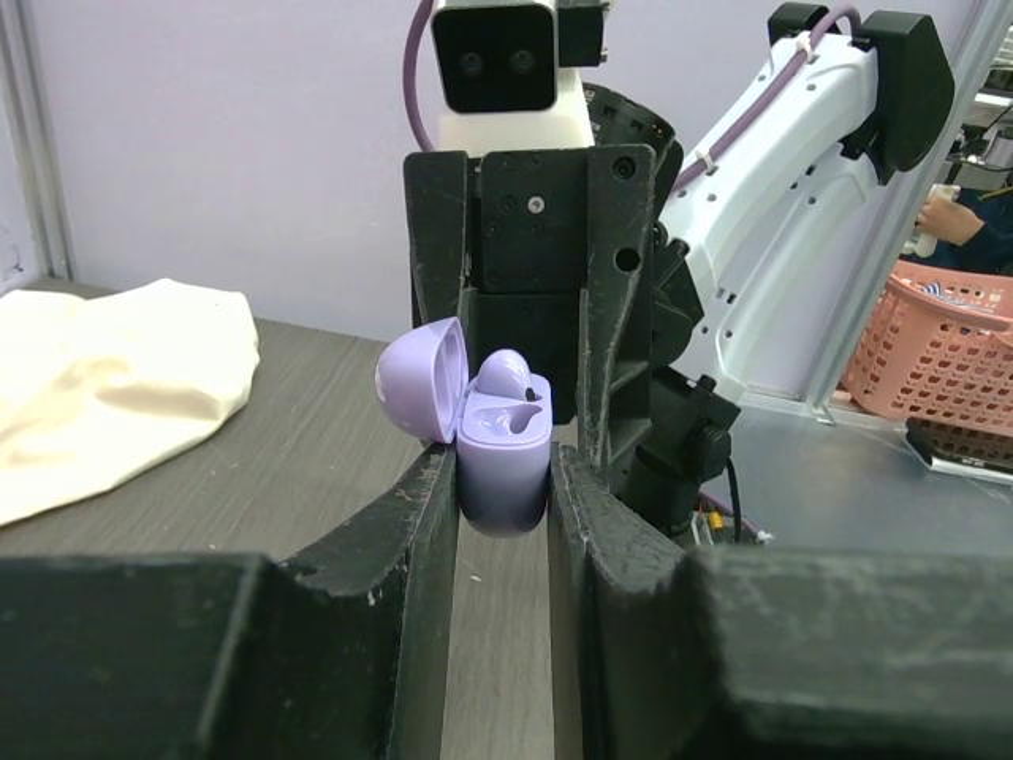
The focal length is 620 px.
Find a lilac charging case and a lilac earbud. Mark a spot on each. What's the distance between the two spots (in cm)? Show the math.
Lilac charging case: at (500, 436), depth ≈ 12.8 cm
Lilac earbud: at (504, 376), depth ≈ 14.6 cm
Offset in the image plane ≈ 1.3 cm
Depth offset = 14.6 − 12.8 = 1.8 cm
Total distance = √(offset in the image plane² + depth offset²) = √(1.3² + 1.8²) = 2.2 cm
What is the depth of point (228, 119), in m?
0.713
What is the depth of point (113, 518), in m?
0.455
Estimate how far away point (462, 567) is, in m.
0.472
